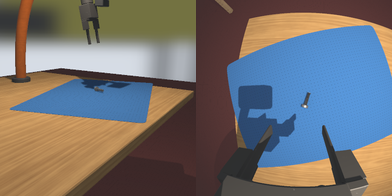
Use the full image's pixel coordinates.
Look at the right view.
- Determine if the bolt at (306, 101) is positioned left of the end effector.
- Nope.
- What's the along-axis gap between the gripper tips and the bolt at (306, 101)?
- Approx. 0.180 metres.
